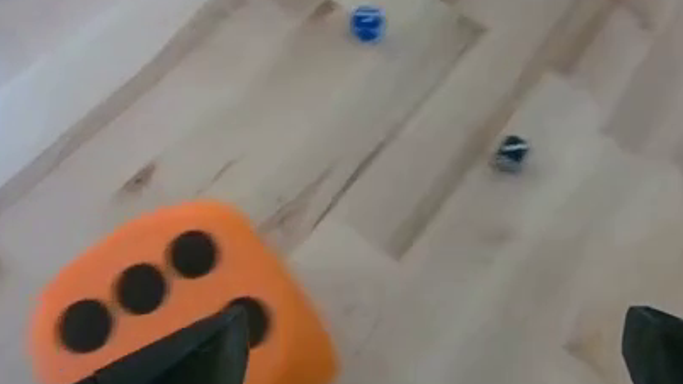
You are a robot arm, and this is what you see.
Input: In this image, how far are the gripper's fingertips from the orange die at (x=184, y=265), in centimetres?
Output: 10.1 centimetres
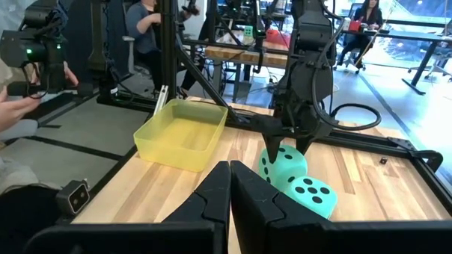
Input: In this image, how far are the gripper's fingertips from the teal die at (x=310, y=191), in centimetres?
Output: 37.9 centimetres
